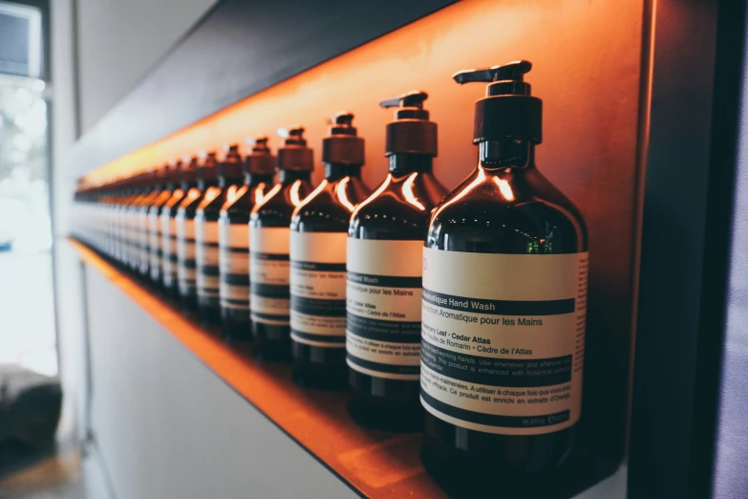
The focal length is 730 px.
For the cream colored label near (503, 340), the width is 7.6 cm.
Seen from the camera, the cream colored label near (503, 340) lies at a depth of 34.0 cm.
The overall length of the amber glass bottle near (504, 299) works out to 19.6 cm.
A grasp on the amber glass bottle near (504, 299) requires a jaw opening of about 7.7 cm.
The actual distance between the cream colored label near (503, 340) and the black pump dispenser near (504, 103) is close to 11.8 cm.
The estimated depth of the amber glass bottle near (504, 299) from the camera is 33.8 cm.
